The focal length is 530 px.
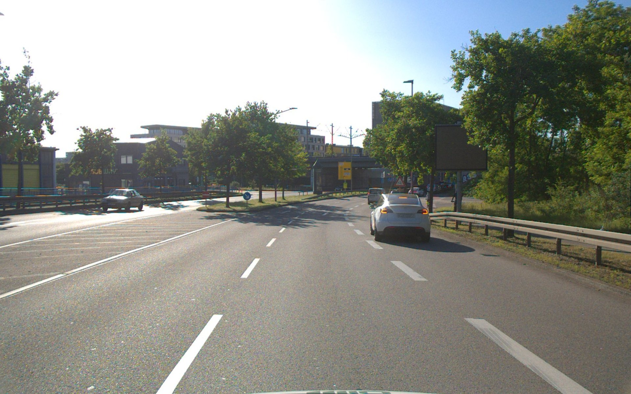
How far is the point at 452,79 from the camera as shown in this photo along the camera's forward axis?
19333mm

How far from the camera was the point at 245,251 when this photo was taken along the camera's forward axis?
1439 centimetres

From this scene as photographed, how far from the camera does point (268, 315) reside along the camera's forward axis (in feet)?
22.6

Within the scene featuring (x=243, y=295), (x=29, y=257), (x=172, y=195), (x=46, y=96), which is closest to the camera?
(x=243, y=295)

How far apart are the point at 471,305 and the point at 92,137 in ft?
134

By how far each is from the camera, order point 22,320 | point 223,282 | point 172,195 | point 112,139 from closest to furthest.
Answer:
point 22,320 < point 223,282 < point 112,139 < point 172,195

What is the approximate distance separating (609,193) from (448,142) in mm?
7992

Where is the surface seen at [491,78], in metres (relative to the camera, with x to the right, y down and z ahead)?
(5.73, -3.70, 17.83)

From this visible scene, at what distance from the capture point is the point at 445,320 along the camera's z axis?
6771mm

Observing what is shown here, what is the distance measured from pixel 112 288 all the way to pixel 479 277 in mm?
6816

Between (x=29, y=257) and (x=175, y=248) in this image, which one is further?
(x=175, y=248)

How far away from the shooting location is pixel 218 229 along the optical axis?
886 inches

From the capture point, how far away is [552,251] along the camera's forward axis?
14.1 metres

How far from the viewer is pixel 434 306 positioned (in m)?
7.69

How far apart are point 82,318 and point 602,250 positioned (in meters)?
10.1

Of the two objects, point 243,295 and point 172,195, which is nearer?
point 243,295

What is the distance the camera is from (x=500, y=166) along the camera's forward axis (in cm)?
4663

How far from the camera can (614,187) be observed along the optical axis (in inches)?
753

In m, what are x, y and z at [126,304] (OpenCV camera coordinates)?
(-2.71, 1.48, 7.41)

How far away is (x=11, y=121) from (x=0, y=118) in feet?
4.20

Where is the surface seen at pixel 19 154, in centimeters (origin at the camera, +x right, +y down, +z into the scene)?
(-1691, -211, 2975)

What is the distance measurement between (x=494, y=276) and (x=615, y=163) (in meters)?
19.9

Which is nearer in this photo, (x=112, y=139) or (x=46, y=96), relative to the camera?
(x=46, y=96)
